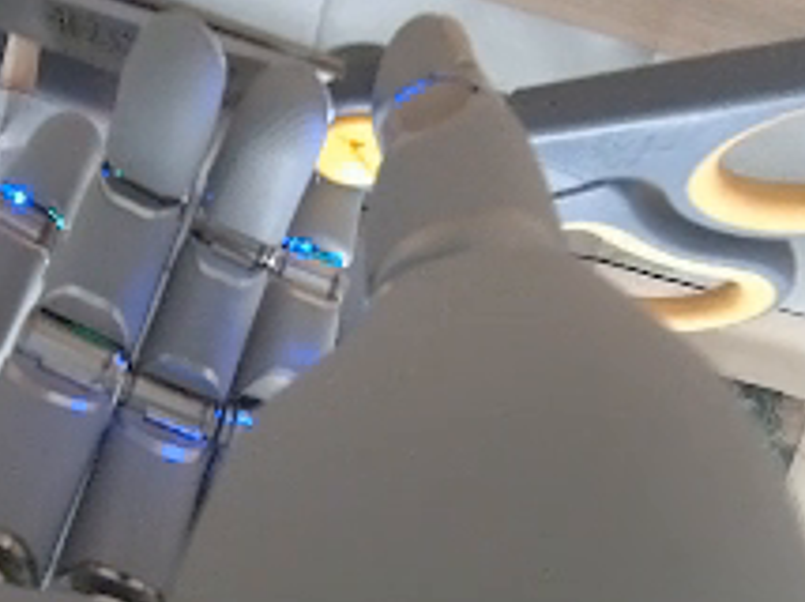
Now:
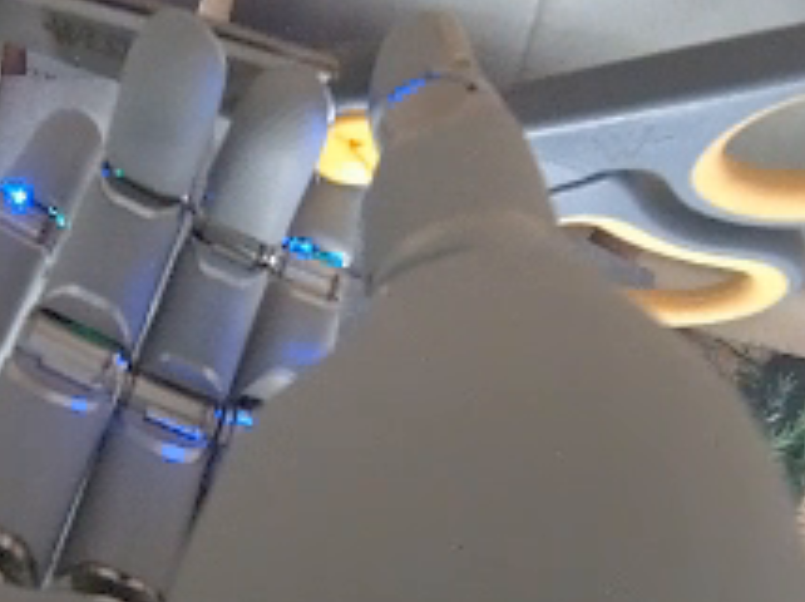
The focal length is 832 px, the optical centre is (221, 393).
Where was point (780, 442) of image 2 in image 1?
hidden
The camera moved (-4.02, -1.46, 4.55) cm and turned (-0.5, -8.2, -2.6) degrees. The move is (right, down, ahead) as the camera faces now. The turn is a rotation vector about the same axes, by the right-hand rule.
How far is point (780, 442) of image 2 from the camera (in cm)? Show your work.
Match in image 1: hidden, so can't triangulate
Depth by eye ≈ 52.5 cm
